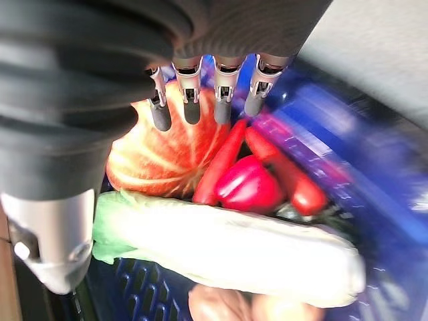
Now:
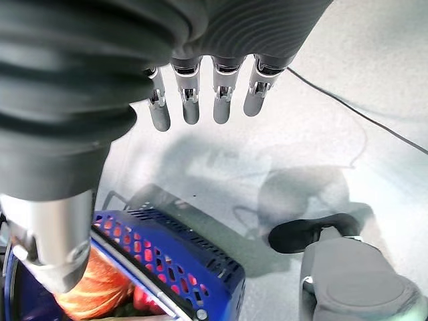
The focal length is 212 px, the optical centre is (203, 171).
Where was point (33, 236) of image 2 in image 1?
on the gripper
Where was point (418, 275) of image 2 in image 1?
out of view
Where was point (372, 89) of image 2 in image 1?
out of view
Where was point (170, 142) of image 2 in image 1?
hidden
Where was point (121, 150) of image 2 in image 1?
hidden
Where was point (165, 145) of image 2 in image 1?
hidden
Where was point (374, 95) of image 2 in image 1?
out of view
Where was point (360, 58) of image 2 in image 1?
out of view
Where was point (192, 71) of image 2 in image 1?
on the gripper
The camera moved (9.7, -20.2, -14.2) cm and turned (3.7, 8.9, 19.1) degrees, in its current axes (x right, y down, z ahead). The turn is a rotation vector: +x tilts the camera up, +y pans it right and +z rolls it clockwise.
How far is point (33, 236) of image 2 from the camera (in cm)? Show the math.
In image 1: it moves with the camera, so can't triangulate
Estimated depth ≈ 5.6 cm
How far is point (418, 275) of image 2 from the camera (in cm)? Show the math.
In image 1: out of view, so can't triangulate
Estimated depth ≈ 45.9 cm
